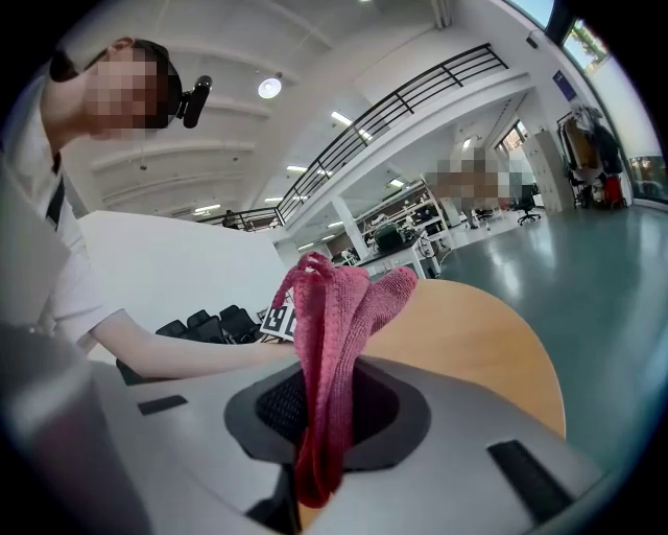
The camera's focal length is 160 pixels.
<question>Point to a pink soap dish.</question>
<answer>This photo doesn't show any pink soap dish.</answer>
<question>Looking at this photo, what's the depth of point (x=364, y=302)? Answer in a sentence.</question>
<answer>Point (x=364, y=302) is at a depth of 3.9 in.</answer>
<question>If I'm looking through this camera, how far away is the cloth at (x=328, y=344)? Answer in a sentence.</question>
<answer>The range from the camera to the cloth at (x=328, y=344) is 3.2 in.</answer>
